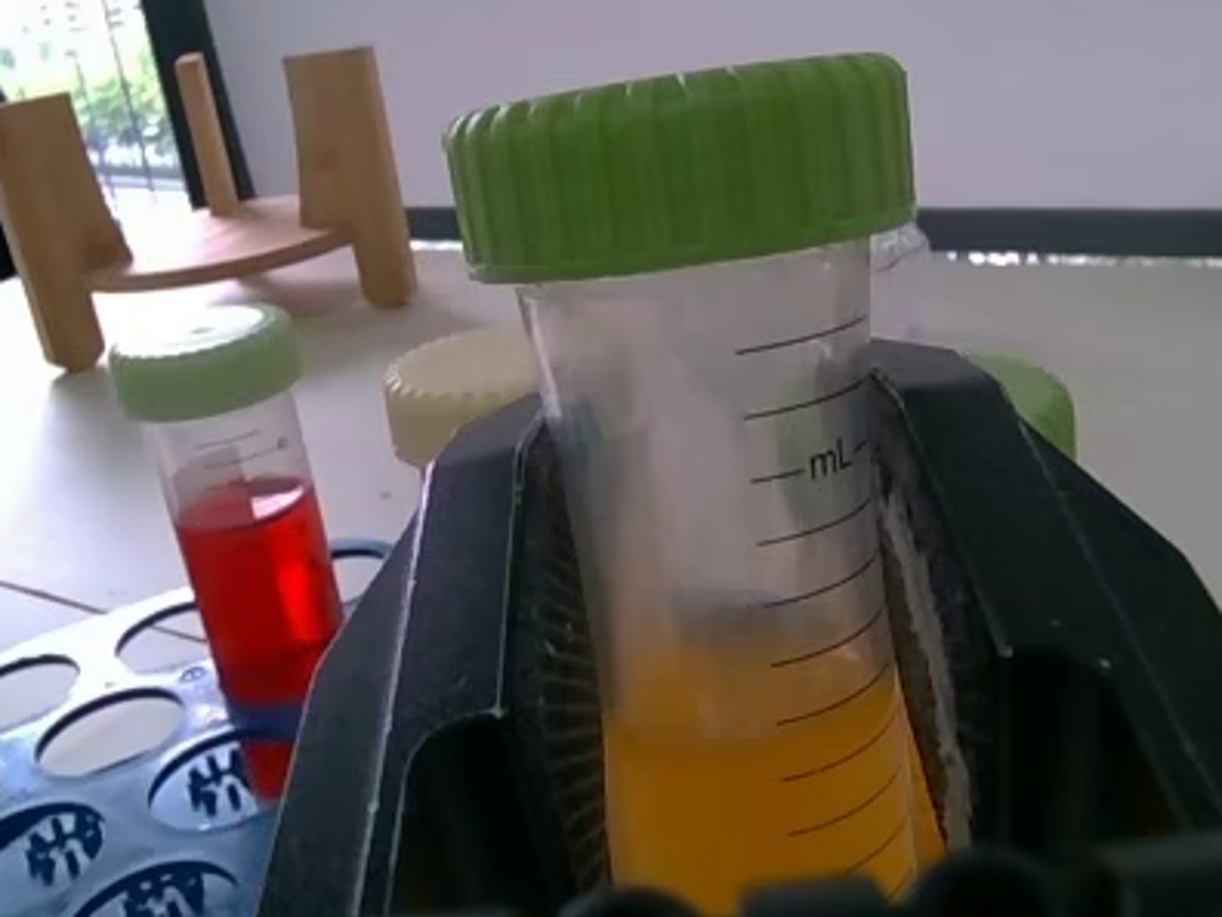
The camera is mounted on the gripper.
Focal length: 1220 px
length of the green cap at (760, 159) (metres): 0.032
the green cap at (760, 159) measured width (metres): 0.013
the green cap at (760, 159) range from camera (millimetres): 79
